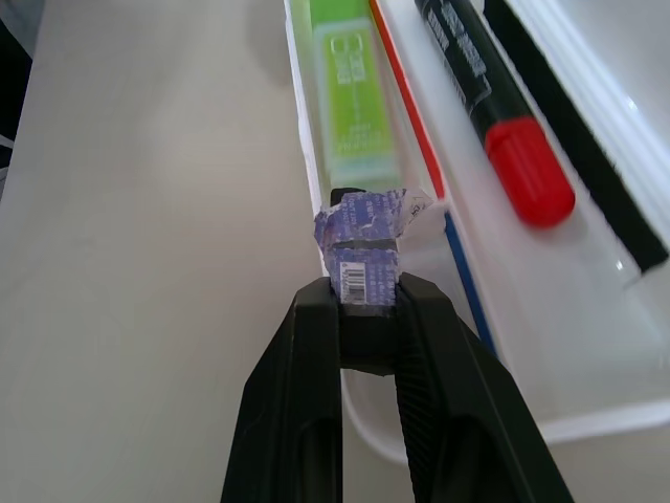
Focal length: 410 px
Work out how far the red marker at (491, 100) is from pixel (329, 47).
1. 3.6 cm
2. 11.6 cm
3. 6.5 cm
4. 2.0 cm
3
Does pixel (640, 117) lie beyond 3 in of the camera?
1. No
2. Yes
2
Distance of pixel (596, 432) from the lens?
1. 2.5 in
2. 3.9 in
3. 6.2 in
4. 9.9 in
2
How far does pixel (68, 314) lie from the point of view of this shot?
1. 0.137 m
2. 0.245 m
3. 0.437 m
1
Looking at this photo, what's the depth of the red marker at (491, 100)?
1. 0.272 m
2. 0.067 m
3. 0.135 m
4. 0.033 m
3
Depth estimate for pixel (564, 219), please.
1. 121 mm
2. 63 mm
1
